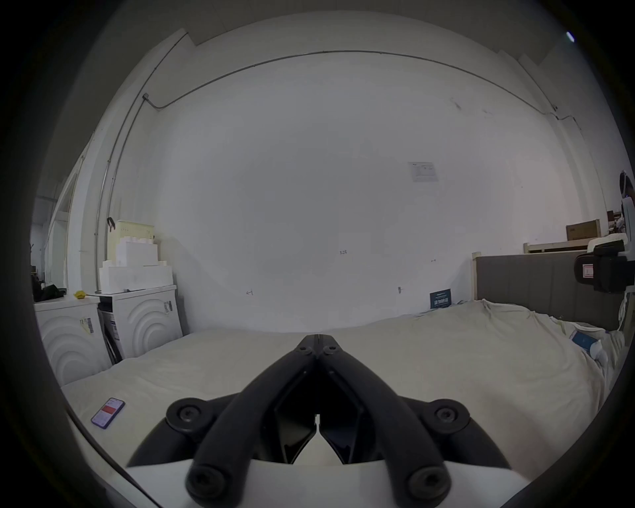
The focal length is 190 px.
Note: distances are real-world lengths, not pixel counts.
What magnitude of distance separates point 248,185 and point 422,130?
142.9 cm

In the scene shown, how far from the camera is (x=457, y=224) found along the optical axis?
1.100 meters

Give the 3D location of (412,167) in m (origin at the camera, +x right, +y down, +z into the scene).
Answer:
(0.679, -0.629, 1.147)

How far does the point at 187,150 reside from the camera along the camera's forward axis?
1.301m

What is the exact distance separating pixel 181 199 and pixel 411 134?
195.7 centimetres

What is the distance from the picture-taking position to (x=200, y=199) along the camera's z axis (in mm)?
1256

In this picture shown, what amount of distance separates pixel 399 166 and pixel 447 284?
0.894 m

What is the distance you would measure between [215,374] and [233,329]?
0.641 meters

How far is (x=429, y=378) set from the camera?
431 mm

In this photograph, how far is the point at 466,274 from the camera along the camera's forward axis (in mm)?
1077

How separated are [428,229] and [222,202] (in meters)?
1.468

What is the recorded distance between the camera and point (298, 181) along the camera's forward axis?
3.931ft

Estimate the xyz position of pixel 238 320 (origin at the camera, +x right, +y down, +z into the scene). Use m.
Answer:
(-0.556, 0.462, 1.186)

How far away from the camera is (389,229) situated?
1.144m

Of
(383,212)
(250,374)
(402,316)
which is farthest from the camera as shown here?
(383,212)

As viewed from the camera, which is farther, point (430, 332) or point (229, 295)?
point (229, 295)

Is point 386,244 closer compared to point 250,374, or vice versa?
point 250,374

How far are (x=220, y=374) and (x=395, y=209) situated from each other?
130.6 cm

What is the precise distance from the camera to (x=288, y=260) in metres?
1.180

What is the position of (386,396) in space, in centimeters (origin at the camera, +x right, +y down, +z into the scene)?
(2.5, 5.2, 5.3)

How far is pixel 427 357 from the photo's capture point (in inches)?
21.76

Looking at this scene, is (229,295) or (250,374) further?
(229,295)

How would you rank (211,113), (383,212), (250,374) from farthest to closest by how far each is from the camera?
(211,113)
(383,212)
(250,374)
